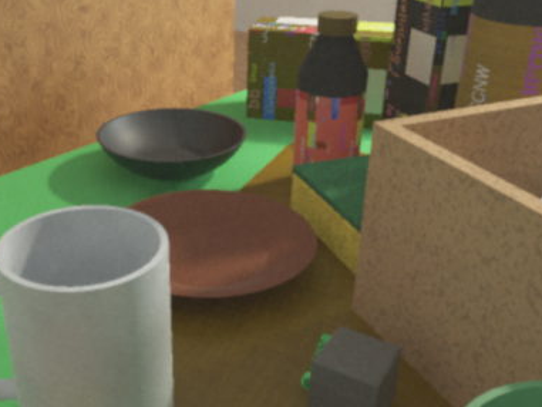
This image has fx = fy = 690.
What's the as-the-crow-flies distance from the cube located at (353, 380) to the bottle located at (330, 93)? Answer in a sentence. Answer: My estimate is 263 millimeters.
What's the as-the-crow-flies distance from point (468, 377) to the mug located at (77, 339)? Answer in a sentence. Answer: My estimate is 190 millimeters.
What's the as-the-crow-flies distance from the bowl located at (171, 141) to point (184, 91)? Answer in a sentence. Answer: My estimate is 281 millimeters.
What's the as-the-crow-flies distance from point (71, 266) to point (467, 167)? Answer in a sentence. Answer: My estimate is 189 millimeters.
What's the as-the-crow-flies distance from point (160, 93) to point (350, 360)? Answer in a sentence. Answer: My estimate is 611 millimeters.
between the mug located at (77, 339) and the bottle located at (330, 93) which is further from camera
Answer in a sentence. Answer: The bottle is more distant.
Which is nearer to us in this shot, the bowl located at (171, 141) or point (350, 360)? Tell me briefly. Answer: Should be point (350, 360).
